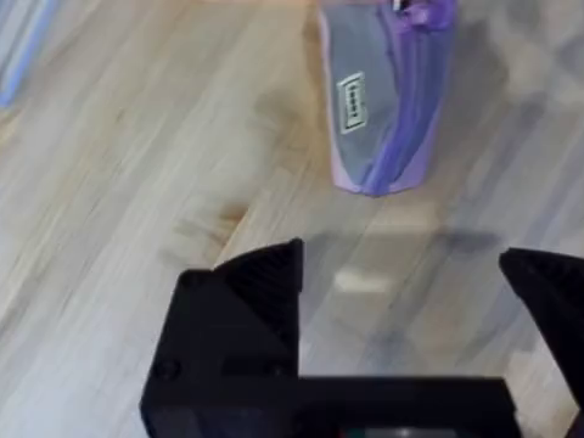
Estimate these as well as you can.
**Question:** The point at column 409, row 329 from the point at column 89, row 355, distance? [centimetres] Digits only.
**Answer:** 26.2

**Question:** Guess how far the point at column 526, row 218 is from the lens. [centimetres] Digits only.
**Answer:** 33.3

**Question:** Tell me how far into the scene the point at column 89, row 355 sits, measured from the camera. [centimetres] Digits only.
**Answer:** 37.1

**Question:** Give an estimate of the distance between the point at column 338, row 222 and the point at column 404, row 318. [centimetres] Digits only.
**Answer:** 9.0

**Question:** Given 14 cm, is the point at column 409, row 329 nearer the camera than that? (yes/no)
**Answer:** no

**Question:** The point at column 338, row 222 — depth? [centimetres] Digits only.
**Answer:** 35.5

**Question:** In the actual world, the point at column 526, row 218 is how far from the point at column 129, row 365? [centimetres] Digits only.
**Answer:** 33.5

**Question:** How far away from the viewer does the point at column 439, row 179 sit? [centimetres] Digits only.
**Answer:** 34.7

